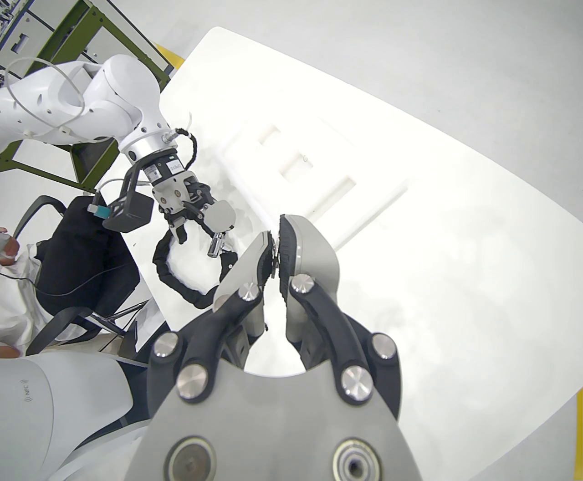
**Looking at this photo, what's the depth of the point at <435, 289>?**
0.291 meters

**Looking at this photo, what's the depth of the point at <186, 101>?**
0.553 meters

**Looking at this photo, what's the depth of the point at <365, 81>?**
1.052 meters

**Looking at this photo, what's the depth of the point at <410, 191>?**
0.320 meters

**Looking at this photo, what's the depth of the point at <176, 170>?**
0.328 meters

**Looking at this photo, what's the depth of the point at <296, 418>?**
0.051 meters

